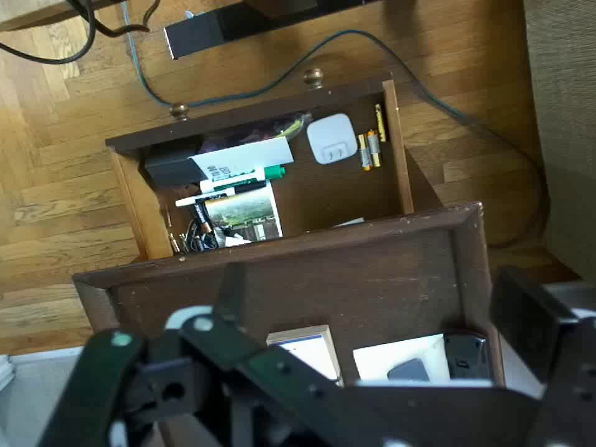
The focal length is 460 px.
Input: How far is point (x=244, y=234) from where the picture was taken? [m] Answer in JSON.
Output: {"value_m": 0.668}
Input: Give me the range from the camera to point (x=208, y=56). [m] Answer in JSON.
Output: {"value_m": 1.138}
Input: how far away is point (x=94, y=352) from the camera in this shot
[m] Answer in JSON.
Output: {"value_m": 0.100}
